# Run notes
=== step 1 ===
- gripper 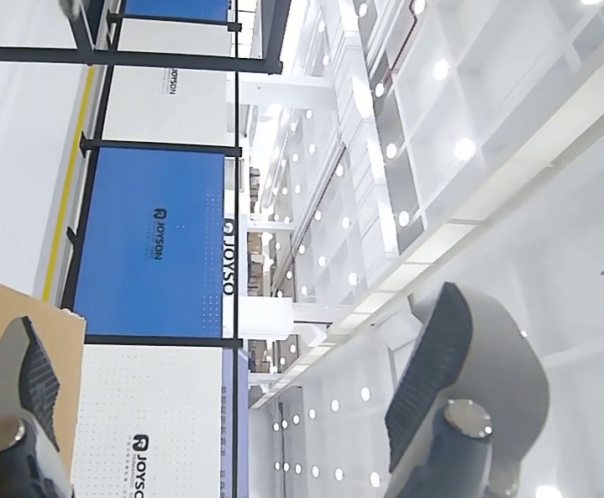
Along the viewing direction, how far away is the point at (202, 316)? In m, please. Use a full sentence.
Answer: The depth at the point at (202, 316) is 2.44 meters.
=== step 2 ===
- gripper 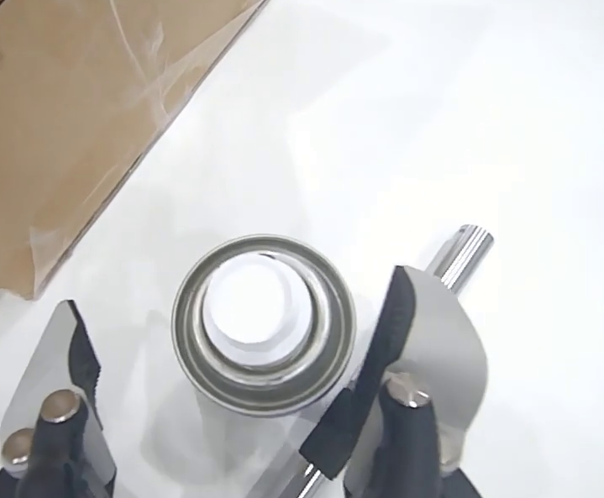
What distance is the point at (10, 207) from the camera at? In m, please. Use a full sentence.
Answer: The distance from the camera to the point at (10, 207) is 0.15 meters.
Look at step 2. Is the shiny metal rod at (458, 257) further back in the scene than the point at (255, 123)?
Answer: no
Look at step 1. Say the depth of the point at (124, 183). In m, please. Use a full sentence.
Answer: The camera sees the point at (124, 183) at a depth of 2.70 meters.
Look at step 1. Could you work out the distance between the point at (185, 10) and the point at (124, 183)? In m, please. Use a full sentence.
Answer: The point at (185, 10) and the point at (124, 183) are 1.64 meters apart.
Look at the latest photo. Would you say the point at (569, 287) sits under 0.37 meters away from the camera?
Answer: yes
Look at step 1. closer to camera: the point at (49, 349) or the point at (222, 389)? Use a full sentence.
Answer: Of the point at (49, 349) and the point at (222, 389), the one in front from the camera's view is the point at (49, 349).
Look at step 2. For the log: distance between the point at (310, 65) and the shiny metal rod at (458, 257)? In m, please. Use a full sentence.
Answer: The point at (310, 65) and the shiny metal rod at (458, 257) are 0.13 meters apart.
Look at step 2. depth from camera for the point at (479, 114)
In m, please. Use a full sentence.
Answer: From where the picture was taken, the point at (479, 114) is about 0.22 meters away.
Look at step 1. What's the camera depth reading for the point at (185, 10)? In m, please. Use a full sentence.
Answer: Along the camera's viewing axis, the point at (185, 10) is 3.27 meters out.
